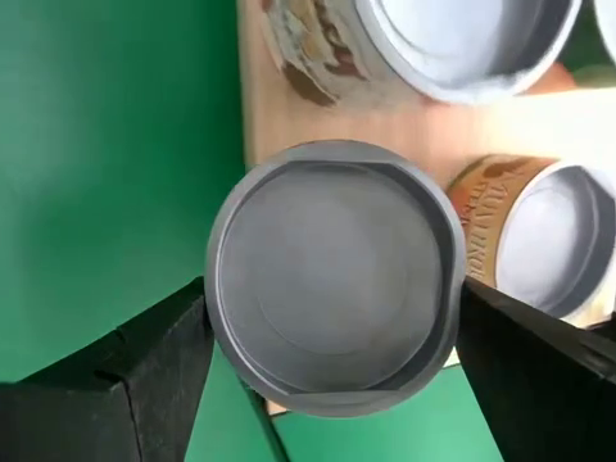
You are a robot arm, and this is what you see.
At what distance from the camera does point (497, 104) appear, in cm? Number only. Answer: 17.1
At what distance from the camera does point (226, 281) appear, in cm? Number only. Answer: 9.9
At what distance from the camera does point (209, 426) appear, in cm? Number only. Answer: 20.1
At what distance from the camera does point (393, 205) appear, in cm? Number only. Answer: 10.3
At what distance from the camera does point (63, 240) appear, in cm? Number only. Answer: 16.0
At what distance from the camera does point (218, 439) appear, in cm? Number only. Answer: 20.4
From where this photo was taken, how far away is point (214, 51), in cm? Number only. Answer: 16.8
